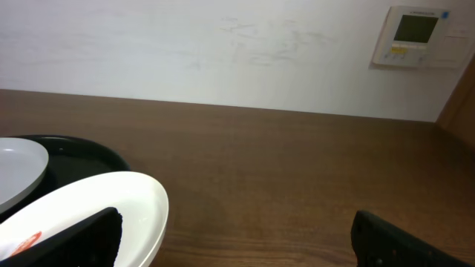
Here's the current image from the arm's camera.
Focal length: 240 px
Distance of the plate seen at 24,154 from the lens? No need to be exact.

38 centimetres

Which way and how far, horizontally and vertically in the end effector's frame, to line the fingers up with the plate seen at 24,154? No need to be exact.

34 centimetres left, 12 centimetres down

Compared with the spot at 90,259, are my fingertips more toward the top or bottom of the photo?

top

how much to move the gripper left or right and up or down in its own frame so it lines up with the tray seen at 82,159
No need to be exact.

25 centimetres left, 13 centimetres down

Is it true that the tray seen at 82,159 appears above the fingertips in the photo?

yes

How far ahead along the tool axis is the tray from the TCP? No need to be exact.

26 centimetres

